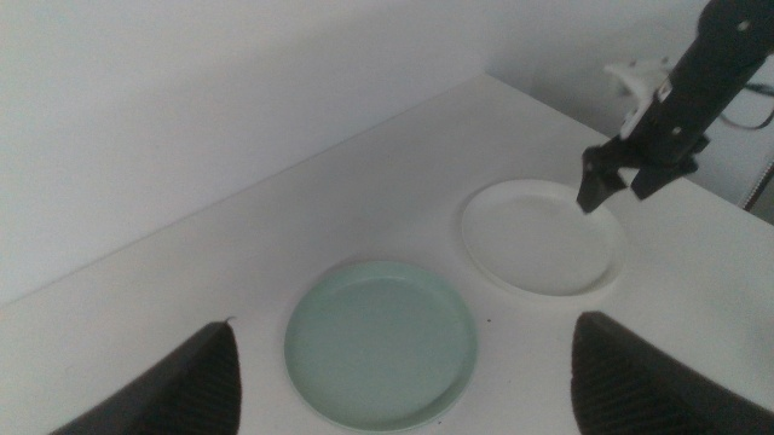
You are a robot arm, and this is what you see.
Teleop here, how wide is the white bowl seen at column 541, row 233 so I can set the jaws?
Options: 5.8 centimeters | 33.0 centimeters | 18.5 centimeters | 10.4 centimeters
18.5 centimeters
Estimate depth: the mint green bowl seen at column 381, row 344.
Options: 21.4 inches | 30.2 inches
21.4 inches
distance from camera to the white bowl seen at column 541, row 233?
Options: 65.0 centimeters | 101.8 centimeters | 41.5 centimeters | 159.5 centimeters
65.0 centimeters
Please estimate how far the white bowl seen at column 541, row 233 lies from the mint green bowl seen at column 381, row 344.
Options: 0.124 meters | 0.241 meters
0.241 meters
